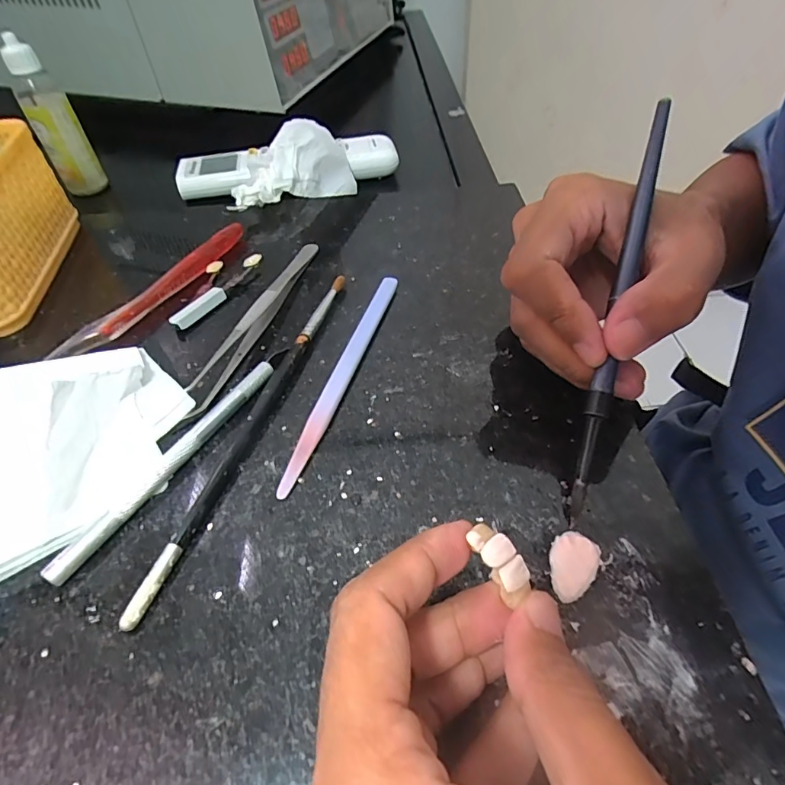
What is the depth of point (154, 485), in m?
0.189
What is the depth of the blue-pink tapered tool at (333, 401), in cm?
22.5
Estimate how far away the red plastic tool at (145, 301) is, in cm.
26.5
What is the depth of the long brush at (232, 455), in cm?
20.9
